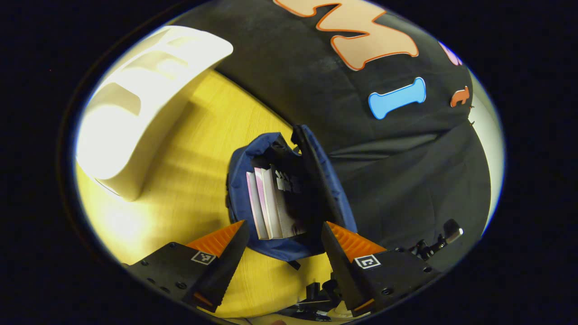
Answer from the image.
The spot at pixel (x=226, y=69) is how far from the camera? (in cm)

32 centimeters.

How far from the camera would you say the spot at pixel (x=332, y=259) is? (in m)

0.10 meters.

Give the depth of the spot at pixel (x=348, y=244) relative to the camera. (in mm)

93 millimeters.

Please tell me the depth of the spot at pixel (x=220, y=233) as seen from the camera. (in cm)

11 centimeters.

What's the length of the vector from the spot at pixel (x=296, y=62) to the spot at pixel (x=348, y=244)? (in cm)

45 centimeters.

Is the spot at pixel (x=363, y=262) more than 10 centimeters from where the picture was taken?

Nope.

